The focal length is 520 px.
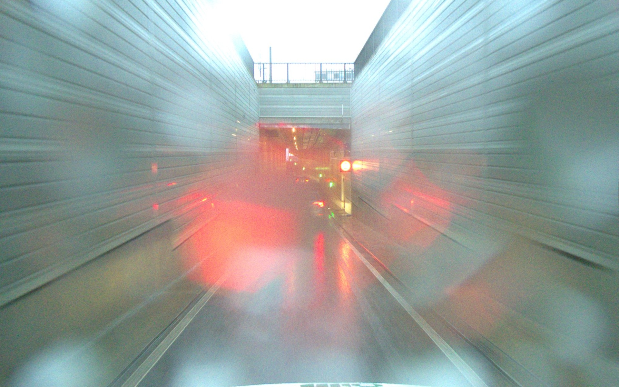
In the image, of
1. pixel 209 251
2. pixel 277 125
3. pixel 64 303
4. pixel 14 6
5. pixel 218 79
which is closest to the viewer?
pixel 14 6

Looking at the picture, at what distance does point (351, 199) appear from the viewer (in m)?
28.4

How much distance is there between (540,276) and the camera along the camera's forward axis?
611 cm

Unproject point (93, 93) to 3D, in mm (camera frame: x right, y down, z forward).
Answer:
(-2215, -925, 5213)

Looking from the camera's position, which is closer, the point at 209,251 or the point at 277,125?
the point at 209,251

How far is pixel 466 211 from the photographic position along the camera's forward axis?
28.6 feet

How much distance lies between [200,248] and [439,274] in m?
4.85

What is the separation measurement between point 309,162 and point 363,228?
3.36 metres

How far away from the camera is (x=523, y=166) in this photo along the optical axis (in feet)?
21.2

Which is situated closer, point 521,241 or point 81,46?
point 81,46

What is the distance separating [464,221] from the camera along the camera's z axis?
8.81 m

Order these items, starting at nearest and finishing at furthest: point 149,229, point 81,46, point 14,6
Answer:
point 14,6 → point 81,46 → point 149,229

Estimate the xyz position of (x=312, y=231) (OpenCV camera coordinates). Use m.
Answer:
(-0.08, 1.58, 21.22)

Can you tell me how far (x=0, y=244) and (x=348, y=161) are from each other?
2465 cm

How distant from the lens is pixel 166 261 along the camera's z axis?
8015 millimetres

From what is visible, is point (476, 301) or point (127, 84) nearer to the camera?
point (127, 84)

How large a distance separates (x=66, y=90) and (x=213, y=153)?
8.06 m

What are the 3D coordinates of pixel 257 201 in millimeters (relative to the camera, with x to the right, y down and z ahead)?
(-2785, 526, 25464)

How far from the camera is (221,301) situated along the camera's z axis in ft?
24.4

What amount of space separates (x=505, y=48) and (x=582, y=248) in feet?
9.70

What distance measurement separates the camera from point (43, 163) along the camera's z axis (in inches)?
168

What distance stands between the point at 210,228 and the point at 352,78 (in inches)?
681

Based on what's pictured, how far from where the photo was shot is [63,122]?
4.54 metres
